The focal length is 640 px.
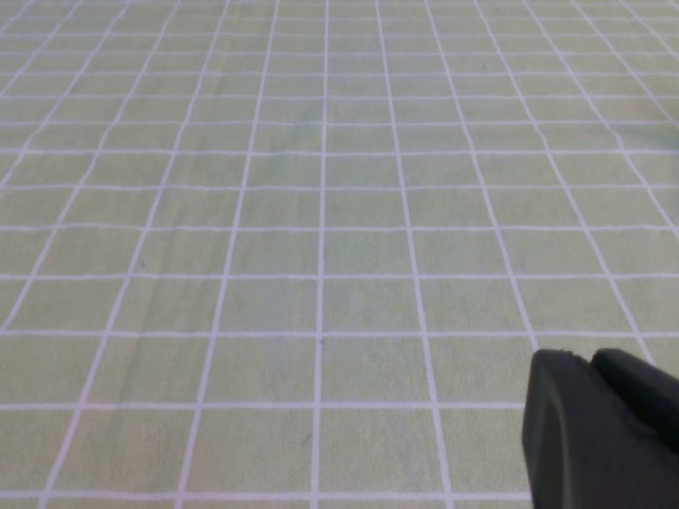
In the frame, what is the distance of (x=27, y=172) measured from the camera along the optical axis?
43.8cm

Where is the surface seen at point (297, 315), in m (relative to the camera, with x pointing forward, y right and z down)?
(0.334, -0.020, 0.027)

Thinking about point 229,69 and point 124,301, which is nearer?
point 124,301

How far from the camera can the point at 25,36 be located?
0.627 meters

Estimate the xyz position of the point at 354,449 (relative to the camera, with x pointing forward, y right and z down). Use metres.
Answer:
(0.274, 0.008, 0.079)

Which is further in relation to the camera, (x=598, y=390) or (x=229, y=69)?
(x=229, y=69)

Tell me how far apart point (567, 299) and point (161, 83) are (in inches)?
14.85

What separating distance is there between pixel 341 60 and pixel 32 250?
1.039 ft

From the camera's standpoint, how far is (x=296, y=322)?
0.330 m

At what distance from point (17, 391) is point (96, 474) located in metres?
0.064

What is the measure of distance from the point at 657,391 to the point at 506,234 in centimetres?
29.2

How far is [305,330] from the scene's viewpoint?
325 mm

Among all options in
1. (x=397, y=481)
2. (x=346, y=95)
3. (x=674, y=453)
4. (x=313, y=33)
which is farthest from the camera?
(x=313, y=33)

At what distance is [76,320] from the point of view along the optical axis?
1.089 ft

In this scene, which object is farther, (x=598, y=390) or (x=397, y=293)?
(x=397, y=293)

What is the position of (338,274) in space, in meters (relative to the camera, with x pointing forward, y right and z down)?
(0.357, 0.002, 0.006)

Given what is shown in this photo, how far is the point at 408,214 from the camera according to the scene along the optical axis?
1.301 ft

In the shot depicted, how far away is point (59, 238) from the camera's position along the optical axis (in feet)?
1.258

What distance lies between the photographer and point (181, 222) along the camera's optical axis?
394mm

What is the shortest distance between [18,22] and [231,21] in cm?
21.9

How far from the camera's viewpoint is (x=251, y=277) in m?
0.355

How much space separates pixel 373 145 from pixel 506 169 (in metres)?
0.094

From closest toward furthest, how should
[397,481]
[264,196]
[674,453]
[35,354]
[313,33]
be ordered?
1. [674,453]
2. [397,481]
3. [35,354]
4. [264,196]
5. [313,33]
